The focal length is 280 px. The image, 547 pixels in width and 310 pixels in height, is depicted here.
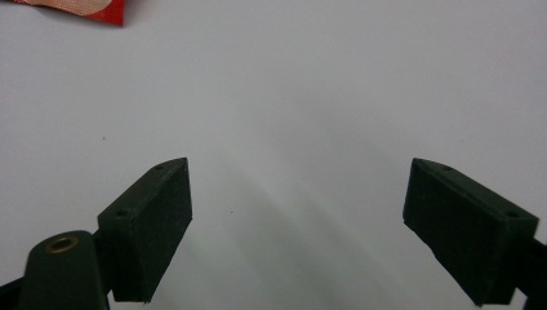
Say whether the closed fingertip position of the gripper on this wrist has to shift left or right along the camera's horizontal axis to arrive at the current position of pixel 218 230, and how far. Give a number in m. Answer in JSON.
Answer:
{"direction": "left", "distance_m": 0.034}

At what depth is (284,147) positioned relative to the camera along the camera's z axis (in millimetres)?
153

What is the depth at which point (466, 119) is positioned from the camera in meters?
0.182

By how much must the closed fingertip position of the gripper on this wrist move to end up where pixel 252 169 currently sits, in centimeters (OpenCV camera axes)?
(-1.9, 0.1, 3.2)

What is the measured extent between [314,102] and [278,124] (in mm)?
29

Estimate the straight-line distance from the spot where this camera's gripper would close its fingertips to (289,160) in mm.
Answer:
38

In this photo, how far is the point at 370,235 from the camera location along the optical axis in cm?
13.6

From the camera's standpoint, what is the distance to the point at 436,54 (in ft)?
0.692

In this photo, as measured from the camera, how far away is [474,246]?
7.0 centimetres

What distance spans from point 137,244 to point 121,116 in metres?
0.106

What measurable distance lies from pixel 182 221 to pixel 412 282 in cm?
10.7

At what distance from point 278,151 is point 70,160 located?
0.102m

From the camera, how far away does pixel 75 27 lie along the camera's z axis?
0.175 metres

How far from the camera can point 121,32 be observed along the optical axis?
7.03 inches

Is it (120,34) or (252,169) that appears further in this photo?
(120,34)

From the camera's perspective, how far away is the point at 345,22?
8.45 inches

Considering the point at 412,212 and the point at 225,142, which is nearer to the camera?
the point at 412,212

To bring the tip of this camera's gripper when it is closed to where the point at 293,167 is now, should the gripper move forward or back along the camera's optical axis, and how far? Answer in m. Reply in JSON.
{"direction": "forward", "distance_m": 0.036}

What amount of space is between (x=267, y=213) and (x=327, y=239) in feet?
0.100

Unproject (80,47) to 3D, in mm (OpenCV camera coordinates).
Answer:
(-117, -65, 169)

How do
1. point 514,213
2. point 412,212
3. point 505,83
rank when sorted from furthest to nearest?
point 505,83
point 412,212
point 514,213

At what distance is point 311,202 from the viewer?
14.0 centimetres

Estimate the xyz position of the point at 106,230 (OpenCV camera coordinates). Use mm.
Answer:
(-37, 17, 62)

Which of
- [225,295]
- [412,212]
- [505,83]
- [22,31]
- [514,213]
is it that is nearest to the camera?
[514,213]

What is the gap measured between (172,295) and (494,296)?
107 millimetres

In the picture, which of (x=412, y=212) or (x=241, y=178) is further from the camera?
(x=241, y=178)

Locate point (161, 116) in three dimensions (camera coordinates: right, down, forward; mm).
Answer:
(-60, -21, 152)
